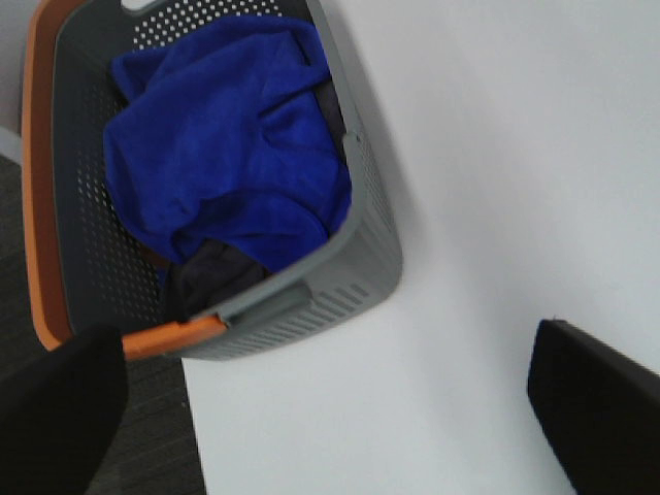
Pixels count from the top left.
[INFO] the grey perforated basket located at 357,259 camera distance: 35.6 cm
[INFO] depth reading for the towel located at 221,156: 52.0 cm
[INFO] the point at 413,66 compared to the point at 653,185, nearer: the point at 653,185
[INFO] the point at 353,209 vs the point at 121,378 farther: the point at 353,209
